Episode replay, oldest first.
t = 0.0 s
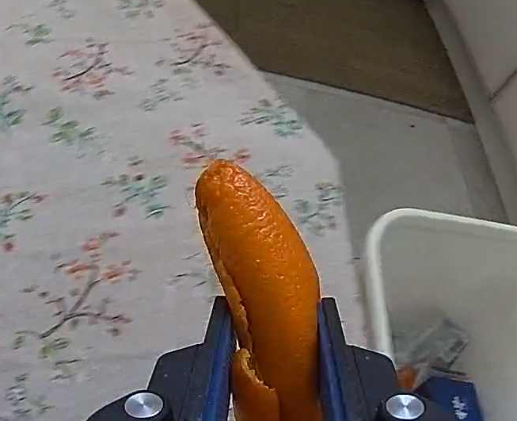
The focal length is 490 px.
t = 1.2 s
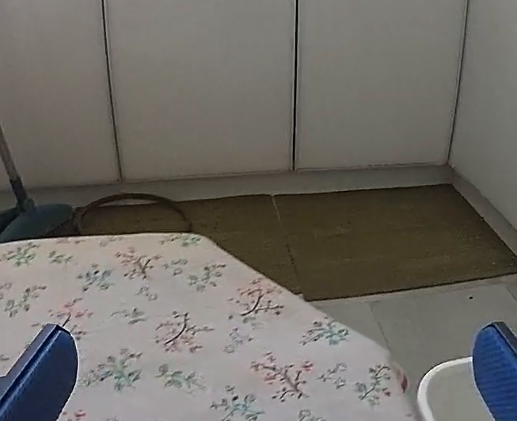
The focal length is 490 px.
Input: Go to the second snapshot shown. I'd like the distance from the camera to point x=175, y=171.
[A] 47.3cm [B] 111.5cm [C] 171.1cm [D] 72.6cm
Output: B
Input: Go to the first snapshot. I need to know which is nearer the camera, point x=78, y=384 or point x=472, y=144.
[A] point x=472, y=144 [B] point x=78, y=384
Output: B
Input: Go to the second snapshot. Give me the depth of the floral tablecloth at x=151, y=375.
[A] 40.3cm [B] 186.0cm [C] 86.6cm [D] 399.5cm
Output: A
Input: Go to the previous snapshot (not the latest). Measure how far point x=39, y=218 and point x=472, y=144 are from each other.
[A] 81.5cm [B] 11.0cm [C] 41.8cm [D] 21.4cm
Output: A
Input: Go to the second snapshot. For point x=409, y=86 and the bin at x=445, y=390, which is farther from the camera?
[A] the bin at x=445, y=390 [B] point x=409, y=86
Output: B
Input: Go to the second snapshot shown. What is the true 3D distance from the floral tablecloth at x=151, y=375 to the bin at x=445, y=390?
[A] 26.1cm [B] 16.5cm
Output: A
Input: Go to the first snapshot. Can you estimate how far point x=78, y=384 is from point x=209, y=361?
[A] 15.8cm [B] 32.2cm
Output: A
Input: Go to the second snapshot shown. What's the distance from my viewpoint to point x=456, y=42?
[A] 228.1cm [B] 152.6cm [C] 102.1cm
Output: C
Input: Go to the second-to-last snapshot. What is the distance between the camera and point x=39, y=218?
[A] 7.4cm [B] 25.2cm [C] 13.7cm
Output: B
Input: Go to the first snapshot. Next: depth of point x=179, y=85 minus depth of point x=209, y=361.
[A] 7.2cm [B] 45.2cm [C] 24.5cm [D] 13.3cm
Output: C
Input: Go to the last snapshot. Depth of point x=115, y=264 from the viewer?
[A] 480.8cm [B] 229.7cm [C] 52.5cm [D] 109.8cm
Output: C
